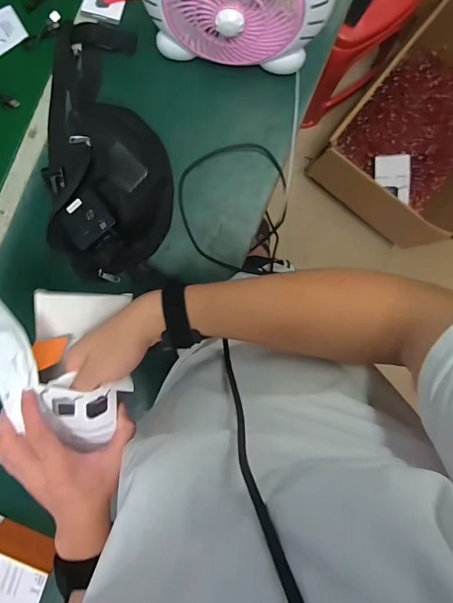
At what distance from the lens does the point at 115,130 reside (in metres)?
0.538

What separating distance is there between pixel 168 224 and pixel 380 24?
82.6 centimetres

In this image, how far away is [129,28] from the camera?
1.893ft

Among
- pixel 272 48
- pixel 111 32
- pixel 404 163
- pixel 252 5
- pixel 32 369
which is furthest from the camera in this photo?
pixel 404 163

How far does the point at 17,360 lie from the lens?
0.329 meters

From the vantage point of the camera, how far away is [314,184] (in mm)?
1291

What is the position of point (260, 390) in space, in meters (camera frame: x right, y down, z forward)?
(0.025, 0.066, 0.339)

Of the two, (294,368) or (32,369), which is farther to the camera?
(294,368)

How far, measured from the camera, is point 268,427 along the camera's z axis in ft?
0.945

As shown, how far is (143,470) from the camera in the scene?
1.026 ft

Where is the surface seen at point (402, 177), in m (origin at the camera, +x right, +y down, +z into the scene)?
(0.578, -0.434, 1.287)

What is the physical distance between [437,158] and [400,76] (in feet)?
1.015

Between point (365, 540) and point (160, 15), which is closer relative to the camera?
point (365, 540)

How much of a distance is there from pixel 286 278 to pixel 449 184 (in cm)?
143.3

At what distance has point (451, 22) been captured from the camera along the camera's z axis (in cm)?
119.8

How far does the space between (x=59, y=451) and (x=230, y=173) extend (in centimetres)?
46.8

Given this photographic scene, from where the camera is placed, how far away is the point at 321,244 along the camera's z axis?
1.346m

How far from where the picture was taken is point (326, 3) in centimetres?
43.2

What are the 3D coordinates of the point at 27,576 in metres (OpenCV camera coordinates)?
(-0.306, 0.399, 0.630)

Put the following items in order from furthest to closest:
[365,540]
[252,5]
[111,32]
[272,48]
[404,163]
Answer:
[404,163] → [111,32] → [272,48] → [252,5] → [365,540]

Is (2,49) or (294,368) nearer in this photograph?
(294,368)

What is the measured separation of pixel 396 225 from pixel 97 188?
3.051 ft

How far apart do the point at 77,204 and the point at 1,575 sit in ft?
1.869
